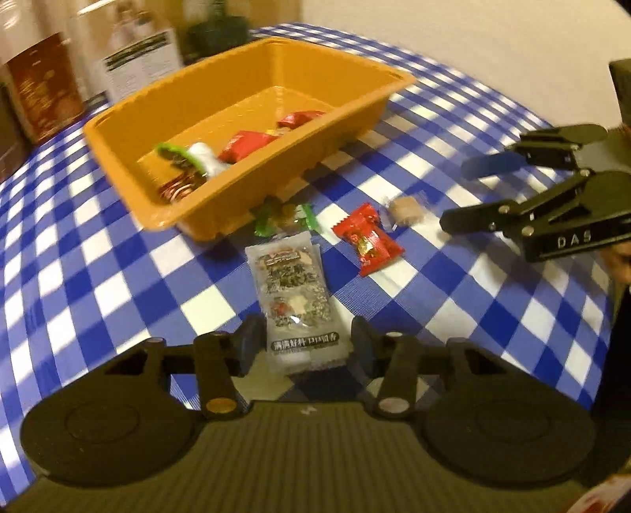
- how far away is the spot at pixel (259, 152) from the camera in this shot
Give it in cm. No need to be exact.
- ~17 cm
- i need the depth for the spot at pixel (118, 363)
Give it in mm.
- ~71 mm
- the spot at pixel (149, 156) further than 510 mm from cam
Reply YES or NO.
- NO
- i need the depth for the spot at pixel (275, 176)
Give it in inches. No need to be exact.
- ~8 in
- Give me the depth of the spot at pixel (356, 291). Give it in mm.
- ~186 mm
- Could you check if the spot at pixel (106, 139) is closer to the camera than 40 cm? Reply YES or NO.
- YES
